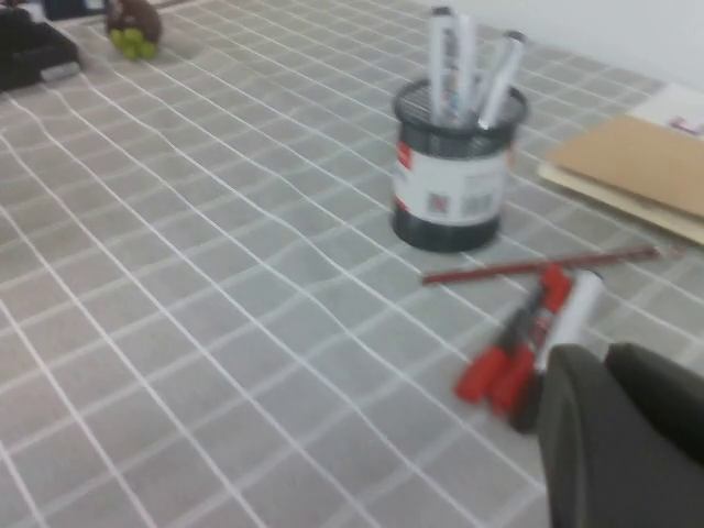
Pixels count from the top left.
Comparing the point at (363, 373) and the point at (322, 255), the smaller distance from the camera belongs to the point at (363, 373).
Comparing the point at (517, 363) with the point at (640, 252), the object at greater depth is the point at (640, 252).
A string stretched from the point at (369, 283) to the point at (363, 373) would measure 84mm.
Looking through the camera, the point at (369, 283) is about 454mm away.
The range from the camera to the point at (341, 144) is 627mm.
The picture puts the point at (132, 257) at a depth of 486mm.
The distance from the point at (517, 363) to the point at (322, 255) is 165mm.
